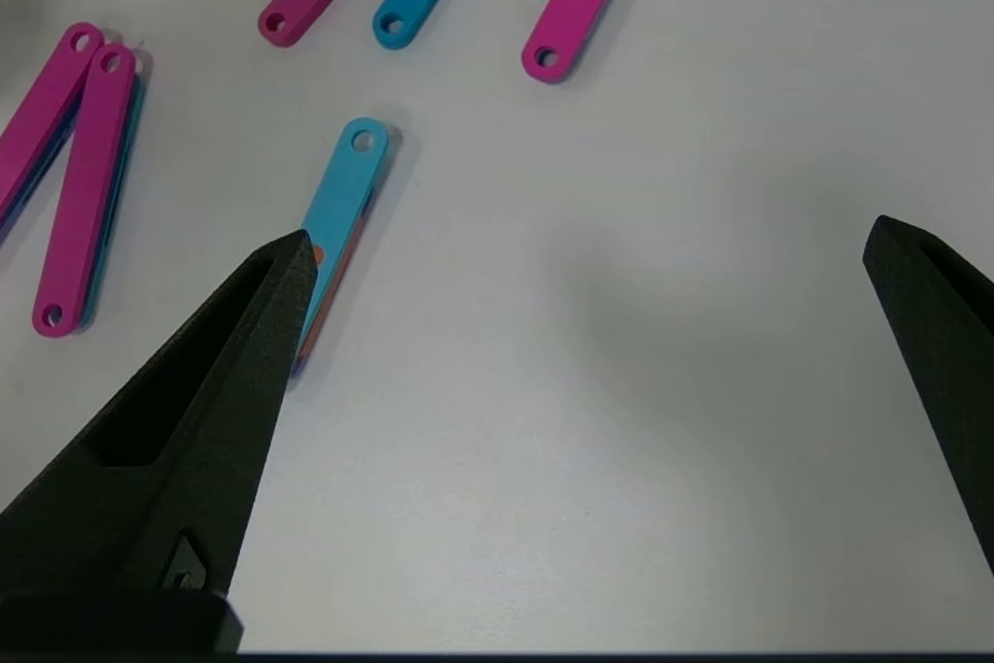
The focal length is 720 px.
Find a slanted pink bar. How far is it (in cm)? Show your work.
Location: (73, 248)
Edge pixels: (53, 336), (118, 44)
Size in pixels = sqrt((118 - 53)^2 + (336 - 44)^2) = 299 px
Physical size: about 12.9 cm
Depth = focal length * physical size / size in pixels = 720 * 12.9 / 299 = 31.1 cm
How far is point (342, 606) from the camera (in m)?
0.264
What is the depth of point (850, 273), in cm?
26.3
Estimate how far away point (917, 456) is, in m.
0.247
